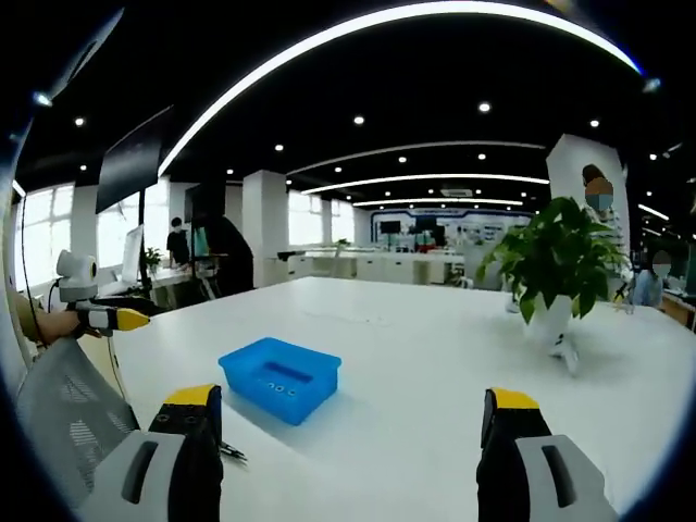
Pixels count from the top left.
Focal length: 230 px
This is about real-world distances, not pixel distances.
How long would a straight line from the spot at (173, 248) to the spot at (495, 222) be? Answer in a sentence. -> It's about 6.25 meters.
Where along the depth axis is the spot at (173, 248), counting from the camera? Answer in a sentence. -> That's 2.71 meters.
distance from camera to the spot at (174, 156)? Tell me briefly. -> 2.22 meters from the camera.
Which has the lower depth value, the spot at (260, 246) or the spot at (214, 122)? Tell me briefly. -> Closer: the spot at (214, 122)
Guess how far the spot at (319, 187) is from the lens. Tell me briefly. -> 5.09 meters.
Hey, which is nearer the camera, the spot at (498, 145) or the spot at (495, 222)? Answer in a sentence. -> The spot at (498, 145) sits closer.
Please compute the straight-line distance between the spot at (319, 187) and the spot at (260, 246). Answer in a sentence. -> My estimate is 2.11 meters.
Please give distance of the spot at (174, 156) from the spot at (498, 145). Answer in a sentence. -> They're about 4.97 meters apart.
